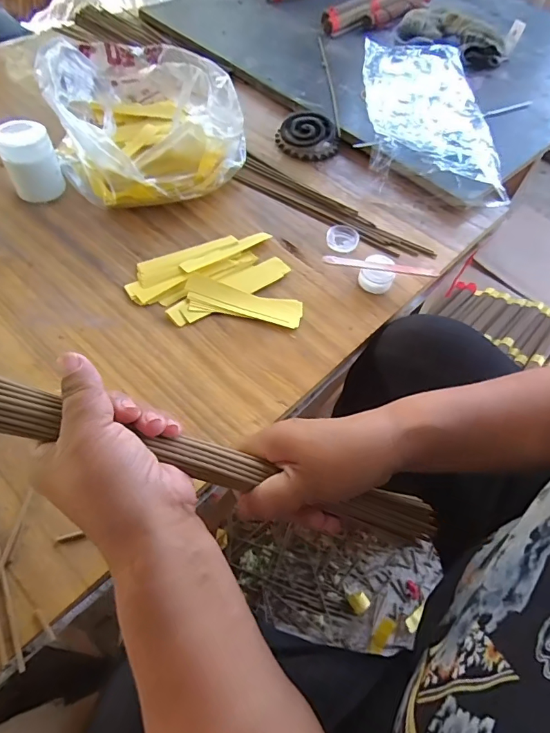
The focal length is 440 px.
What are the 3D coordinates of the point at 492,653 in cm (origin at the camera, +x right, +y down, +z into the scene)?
(9.7, 12.8, 19.5)

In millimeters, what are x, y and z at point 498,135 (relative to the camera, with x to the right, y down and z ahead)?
(313, -323, 609)

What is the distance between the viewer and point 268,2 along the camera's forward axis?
0.817 m

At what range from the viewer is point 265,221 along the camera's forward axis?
523 millimetres

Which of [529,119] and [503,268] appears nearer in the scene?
[529,119]

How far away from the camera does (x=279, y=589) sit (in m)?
0.687

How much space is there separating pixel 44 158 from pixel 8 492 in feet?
1.189

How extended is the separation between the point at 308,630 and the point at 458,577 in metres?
0.410

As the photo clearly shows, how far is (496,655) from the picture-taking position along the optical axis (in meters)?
0.193

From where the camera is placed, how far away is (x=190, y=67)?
53.8 centimetres

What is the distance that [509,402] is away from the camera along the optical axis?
0.275m

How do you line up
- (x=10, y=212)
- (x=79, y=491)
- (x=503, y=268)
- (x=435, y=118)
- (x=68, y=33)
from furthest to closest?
(x=503, y=268)
(x=68, y=33)
(x=435, y=118)
(x=10, y=212)
(x=79, y=491)

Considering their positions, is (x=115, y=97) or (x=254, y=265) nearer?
(x=254, y=265)

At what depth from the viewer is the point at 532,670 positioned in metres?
0.173

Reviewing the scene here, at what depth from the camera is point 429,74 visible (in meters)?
0.665

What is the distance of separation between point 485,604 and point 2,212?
58.1 centimetres

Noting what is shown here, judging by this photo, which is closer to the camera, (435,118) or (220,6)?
(435,118)

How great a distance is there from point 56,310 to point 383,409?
0.331 m

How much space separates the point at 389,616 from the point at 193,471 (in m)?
0.588

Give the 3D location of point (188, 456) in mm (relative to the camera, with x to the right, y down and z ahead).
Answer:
(-51, 53, 257)

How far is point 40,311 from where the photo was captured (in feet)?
1.395

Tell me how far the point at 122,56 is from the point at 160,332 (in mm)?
392

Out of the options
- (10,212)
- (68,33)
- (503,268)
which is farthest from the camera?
(503,268)
